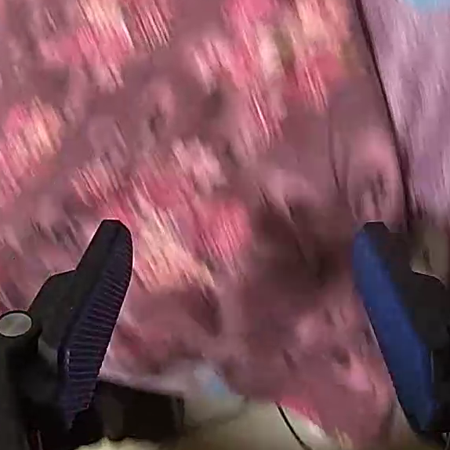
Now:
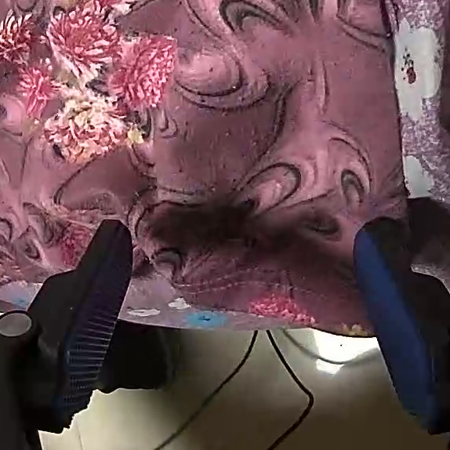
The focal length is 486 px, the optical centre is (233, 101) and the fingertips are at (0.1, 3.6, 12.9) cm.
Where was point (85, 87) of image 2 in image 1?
[164, 231]
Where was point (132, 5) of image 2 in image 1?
[209, 173]
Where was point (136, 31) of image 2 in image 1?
[213, 195]
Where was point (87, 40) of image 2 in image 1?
[169, 195]
